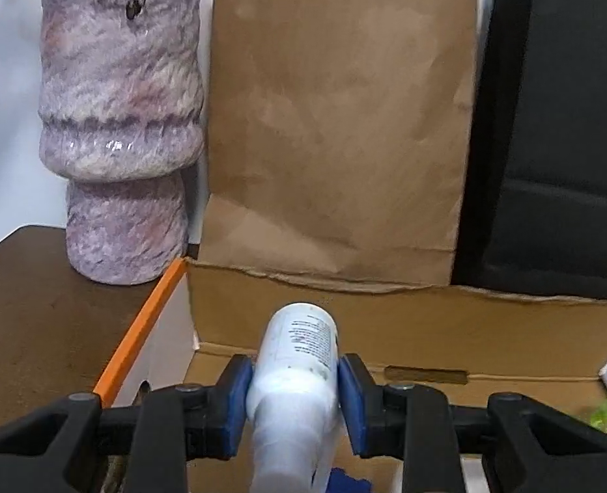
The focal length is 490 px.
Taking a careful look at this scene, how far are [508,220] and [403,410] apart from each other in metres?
0.249

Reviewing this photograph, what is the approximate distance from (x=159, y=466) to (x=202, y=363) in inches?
9.32

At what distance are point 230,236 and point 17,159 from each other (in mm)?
274

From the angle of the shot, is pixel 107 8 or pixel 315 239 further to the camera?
pixel 315 239

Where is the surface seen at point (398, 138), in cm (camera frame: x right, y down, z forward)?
(6.9, -7.9, 34.3)

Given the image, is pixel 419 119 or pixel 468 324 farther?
pixel 419 119

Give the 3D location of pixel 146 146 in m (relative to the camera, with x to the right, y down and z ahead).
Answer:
(-0.109, -0.070, 0.321)

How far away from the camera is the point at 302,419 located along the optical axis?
0.122m

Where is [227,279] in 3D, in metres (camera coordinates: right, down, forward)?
(-0.045, 0.020, 0.286)

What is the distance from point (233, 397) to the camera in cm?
11.5

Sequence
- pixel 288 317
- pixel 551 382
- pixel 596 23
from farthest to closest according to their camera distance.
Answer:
pixel 551 382, pixel 596 23, pixel 288 317

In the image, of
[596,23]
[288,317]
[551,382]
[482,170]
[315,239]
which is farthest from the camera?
[315,239]

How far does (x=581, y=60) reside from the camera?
26.7 centimetres

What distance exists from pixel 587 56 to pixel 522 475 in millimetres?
299

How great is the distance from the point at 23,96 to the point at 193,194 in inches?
8.76

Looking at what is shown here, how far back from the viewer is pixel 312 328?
0.510 feet

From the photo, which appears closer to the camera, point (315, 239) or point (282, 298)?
point (282, 298)

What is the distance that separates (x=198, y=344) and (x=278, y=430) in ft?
0.657

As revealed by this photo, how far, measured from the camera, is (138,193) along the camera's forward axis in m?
0.352

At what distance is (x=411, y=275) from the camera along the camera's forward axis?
37.3 centimetres

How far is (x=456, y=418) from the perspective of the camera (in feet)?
0.312

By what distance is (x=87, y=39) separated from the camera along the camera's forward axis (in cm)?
27.6

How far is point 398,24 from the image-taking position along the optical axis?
1.042 feet
